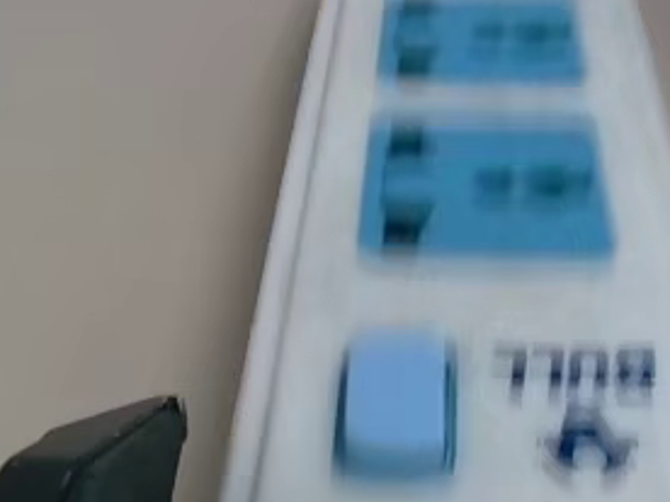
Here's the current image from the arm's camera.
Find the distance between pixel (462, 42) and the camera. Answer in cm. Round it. 17 cm
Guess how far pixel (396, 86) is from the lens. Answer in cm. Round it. 16 cm
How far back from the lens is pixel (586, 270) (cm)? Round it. 12 cm
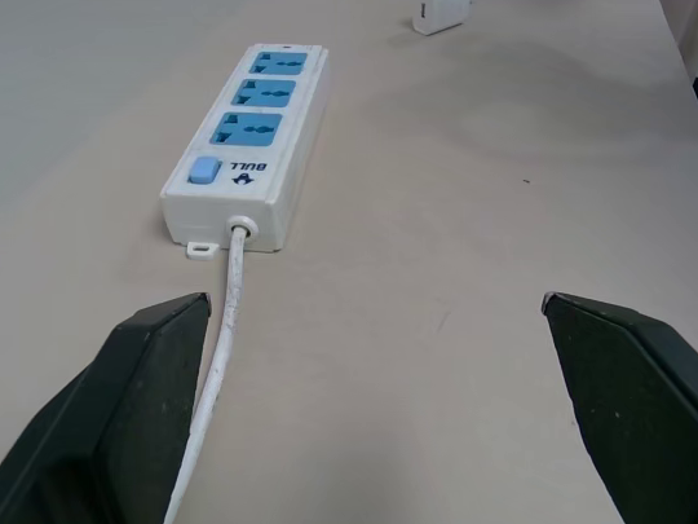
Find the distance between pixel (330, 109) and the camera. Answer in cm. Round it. 35 cm
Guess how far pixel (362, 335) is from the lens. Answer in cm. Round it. 21 cm
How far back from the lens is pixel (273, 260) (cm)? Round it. 24 cm
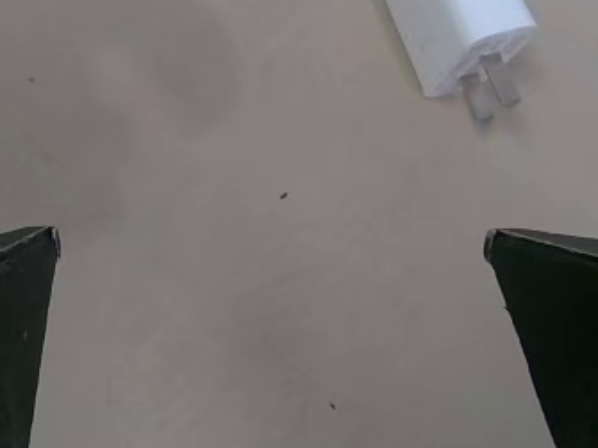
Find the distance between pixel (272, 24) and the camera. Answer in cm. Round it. 22 cm
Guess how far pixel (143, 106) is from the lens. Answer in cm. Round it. 20 cm
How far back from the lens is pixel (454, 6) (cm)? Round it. 21 cm
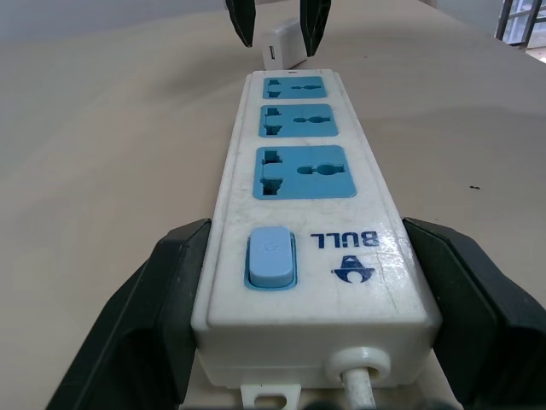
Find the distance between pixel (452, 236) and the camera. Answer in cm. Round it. 8 cm
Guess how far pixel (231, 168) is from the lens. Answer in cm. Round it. 12 cm
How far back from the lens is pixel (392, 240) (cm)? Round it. 9 cm
